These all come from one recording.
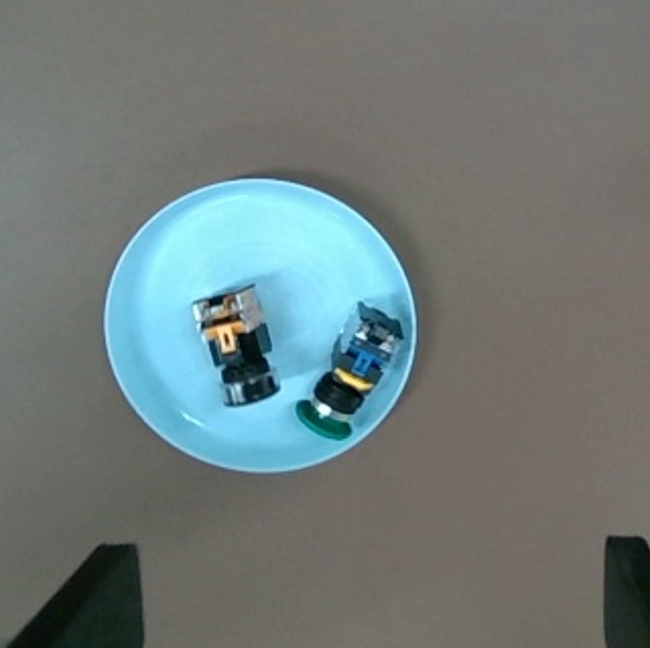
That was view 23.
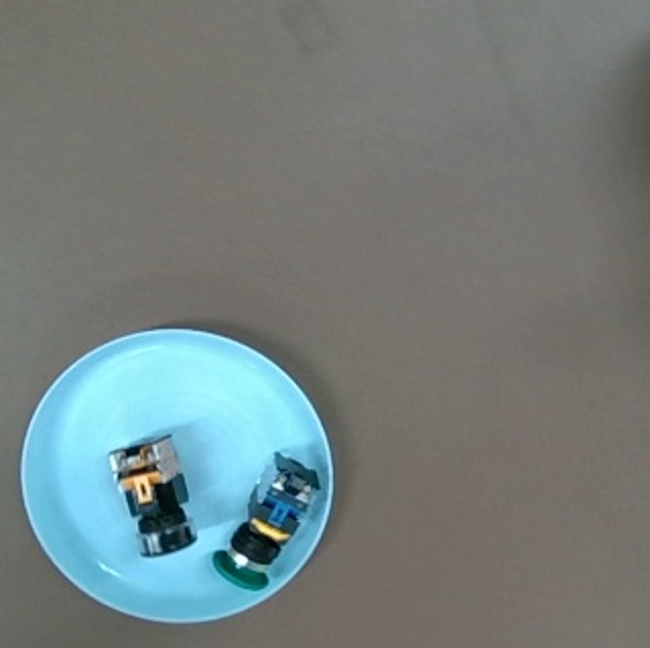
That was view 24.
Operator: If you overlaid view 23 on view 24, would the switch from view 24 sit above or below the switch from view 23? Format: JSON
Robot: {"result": "below"}
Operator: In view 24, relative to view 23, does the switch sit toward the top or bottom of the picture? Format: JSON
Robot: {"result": "bottom"}
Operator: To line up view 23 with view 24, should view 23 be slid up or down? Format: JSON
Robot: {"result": "down"}
